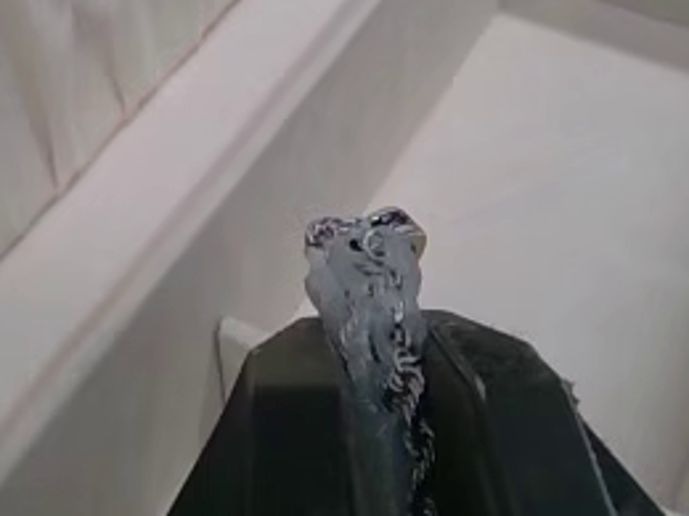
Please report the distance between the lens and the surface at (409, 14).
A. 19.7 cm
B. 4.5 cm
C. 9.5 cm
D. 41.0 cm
A. 19.7 cm
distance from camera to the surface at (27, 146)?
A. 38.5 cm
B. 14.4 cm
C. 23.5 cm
B. 14.4 cm
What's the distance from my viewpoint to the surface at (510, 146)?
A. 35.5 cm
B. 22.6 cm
B. 22.6 cm
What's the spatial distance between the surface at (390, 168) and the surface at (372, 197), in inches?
0.3 in.
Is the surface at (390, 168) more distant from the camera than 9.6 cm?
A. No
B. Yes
B. Yes
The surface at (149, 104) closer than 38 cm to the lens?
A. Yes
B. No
A. Yes
